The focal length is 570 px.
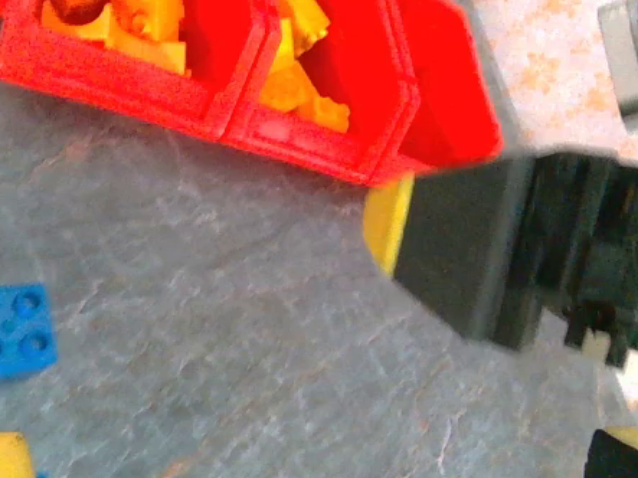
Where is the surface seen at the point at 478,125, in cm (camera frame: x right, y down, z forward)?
(13.2, -9.4, 47.5)

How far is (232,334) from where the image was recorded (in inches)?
12.45

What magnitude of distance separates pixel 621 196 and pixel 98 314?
0.735ft

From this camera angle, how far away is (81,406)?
0.809ft

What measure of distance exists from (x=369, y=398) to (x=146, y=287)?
0.17 metres

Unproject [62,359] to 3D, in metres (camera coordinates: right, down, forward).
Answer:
(-0.115, 0.054, 0.249)

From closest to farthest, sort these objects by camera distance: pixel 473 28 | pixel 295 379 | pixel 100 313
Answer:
1. pixel 100 313
2. pixel 295 379
3. pixel 473 28

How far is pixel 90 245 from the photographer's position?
0.910ft

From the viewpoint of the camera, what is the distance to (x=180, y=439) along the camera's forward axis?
273mm

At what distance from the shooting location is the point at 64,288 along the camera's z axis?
0.26m

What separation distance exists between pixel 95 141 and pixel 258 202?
108 millimetres

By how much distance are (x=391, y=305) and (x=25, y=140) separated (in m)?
0.26

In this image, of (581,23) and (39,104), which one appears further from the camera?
(581,23)

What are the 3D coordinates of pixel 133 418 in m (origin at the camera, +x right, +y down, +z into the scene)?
(-0.087, 0.084, 0.261)

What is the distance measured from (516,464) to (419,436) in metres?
0.12

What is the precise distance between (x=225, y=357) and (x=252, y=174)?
12.5 centimetres

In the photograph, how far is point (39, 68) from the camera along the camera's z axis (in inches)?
10.01

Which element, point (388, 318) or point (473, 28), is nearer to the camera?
point (388, 318)

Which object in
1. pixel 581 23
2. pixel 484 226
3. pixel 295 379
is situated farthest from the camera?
pixel 581 23

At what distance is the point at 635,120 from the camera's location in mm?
205

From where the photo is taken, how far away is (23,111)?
0.28 metres

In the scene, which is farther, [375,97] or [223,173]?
[375,97]

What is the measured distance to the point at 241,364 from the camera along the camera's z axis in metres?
0.31
